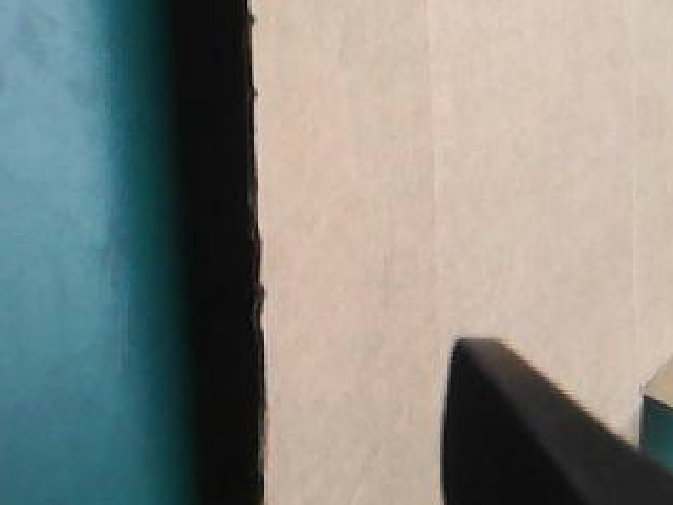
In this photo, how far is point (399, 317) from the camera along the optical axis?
0.245 meters

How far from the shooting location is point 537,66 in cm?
31.5

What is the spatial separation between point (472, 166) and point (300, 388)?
0.320ft

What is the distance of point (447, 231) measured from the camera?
0.267 m

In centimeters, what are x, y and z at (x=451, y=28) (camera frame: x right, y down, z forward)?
(2.9, -5.6, 26.0)

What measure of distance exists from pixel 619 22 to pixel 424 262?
0.166 m

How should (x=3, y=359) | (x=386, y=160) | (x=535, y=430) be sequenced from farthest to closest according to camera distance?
1. (x=386, y=160)
2. (x=3, y=359)
3. (x=535, y=430)

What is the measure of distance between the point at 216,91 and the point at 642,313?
0.952 ft

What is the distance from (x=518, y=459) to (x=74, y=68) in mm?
96

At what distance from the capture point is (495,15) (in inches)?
11.17

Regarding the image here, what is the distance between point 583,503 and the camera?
0.088 m

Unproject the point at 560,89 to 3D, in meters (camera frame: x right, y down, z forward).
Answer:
(0.069, -0.051, 0.332)

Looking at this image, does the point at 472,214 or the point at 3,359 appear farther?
the point at 472,214

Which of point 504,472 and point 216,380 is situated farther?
point 216,380

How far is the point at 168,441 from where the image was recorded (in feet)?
0.633

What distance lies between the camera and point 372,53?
0.220 metres

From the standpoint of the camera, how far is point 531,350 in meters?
0.331

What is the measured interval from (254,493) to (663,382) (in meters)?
0.288

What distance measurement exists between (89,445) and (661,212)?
32.5 cm

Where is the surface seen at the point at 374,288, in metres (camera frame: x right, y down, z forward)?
(0.008, 0.008, 0.232)

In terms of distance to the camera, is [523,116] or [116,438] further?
[523,116]

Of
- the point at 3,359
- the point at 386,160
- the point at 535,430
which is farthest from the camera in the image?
the point at 386,160

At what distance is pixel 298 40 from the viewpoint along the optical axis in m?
0.192
